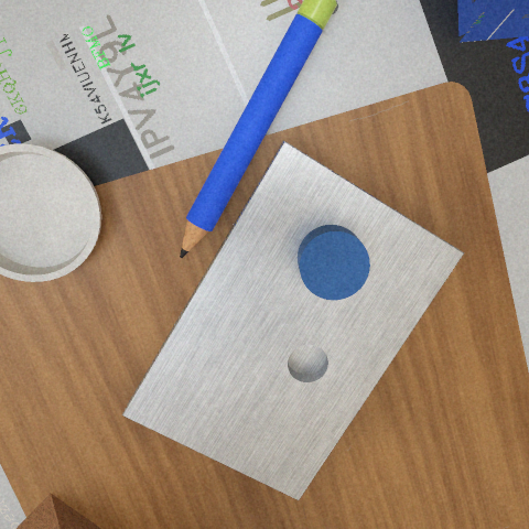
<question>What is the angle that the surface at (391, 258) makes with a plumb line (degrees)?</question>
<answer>90</answer>
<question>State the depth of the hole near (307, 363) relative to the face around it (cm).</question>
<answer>1</answer>
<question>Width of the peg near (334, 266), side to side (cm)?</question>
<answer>3</answer>
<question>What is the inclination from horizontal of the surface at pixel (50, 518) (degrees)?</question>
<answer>52</answer>
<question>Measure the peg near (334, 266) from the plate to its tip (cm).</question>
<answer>2</answer>
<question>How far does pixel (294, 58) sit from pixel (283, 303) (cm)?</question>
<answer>12</answer>
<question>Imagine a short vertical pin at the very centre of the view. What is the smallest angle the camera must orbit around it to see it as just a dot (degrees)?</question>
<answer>14</answer>
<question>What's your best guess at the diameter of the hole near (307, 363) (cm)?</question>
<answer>2</answer>
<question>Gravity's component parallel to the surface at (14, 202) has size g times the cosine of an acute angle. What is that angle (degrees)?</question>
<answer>90</answer>
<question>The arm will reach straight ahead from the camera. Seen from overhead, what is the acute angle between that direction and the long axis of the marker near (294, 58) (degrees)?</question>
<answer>30</answer>
